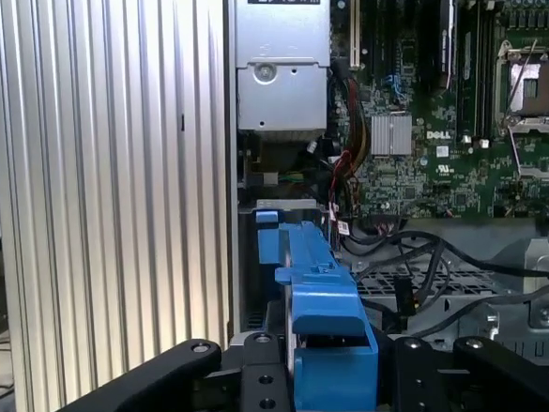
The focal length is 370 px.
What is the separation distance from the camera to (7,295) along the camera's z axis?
18.11 inches

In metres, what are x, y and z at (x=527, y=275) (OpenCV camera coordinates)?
(0.234, 0.064, 0.335)

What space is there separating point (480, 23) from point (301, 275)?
40.5 cm

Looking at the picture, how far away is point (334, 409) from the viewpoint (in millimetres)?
102

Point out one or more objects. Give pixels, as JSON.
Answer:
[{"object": "motherboard", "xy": [433, 97]}]

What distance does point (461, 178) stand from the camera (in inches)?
16.26

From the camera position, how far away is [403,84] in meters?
0.40

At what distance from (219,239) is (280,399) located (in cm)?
37.6

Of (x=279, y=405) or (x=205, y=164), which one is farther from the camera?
(x=205, y=164)

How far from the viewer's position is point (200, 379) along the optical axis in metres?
0.10

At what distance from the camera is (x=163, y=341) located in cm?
46.2

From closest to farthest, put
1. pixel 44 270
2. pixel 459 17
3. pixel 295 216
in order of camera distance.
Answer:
pixel 295 216 → pixel 459 17 → pixel 44 270

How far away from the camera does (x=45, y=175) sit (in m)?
0.45

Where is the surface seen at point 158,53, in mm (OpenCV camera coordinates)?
(-135, -177, 431)

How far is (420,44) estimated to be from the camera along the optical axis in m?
0.39

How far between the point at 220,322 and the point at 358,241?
19.7 cm

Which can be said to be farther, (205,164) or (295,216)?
(205,164)

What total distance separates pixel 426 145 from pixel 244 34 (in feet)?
0.82
